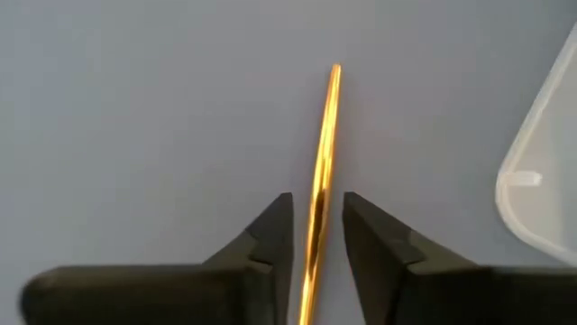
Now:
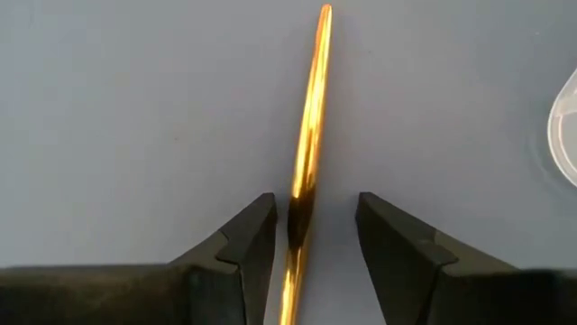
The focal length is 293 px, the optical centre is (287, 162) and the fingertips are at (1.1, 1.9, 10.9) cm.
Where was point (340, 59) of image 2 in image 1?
[347, 105]
